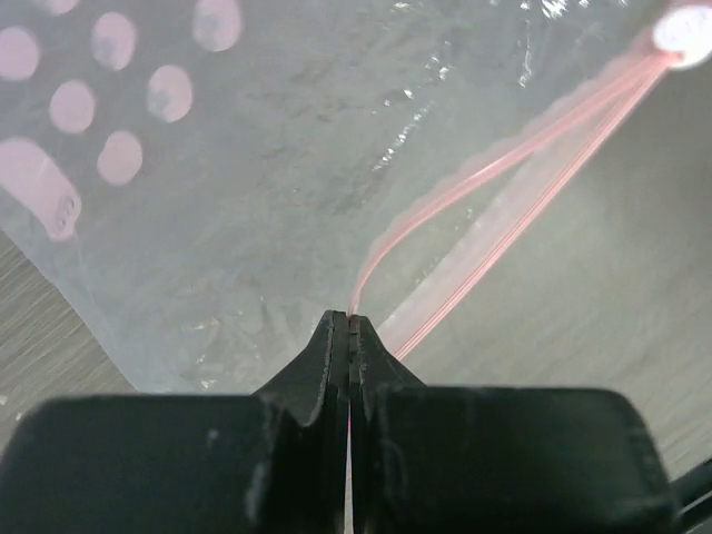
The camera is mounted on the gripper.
What distance separates the surface at (104, 308) from the camera? No need to be exact.
0.27 meters
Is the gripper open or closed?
The gripper is closed, with its fingertips together.
What's the length of the vector from the pink zipper at (523, 150) to the surface at (665, 214)? No need to be exact.
0.10 meters
Check: the pink zipper at (523, 150) nearer than 0.1 meters to camera? Yes or no?
no
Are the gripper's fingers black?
Yes, they are black.
Tell me how far it is between the surface at (112, 29) and the surface at (539, 144). No need to be exact.
0.25 meters
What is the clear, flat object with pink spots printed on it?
It is a clear plastic zip bag.
